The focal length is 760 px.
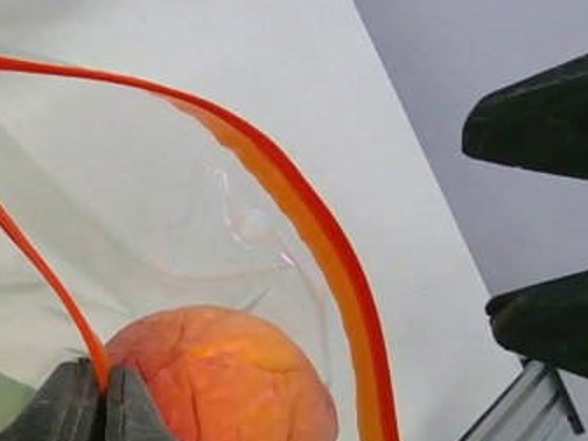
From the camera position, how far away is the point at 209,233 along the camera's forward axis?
0.531 metres

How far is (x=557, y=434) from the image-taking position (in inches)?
33.35

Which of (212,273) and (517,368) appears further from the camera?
(517,368)

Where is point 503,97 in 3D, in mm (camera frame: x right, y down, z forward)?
(42, -25, 175)

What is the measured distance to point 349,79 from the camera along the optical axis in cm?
78.0

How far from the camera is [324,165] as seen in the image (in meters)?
0.692

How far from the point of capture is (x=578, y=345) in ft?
0.477

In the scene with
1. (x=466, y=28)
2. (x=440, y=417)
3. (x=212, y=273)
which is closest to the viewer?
(x=212, y=273)

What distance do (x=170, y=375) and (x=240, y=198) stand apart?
1.284 ft

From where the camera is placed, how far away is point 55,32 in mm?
496

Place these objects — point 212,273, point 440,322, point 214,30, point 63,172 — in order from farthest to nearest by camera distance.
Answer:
point 440,322
point 214,30
point 212,273
point 63,172

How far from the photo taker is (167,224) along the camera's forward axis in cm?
50.5

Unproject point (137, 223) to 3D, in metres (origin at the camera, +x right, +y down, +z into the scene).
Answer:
(-0.102, 0.001, 0.487)

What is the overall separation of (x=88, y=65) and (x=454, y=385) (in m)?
0.439

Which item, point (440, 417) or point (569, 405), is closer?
point (440, 417)

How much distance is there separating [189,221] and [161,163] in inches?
1.75

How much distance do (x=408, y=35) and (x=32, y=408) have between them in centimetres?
79.0

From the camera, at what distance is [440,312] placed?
2.471 feet

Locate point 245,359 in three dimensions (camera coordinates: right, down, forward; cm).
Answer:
(-1.2, 3.4, 18.3)

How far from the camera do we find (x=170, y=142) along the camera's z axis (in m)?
0.539

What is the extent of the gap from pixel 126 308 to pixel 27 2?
21.2cm

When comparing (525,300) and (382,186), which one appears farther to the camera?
(382,186)

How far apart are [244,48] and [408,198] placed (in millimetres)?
234
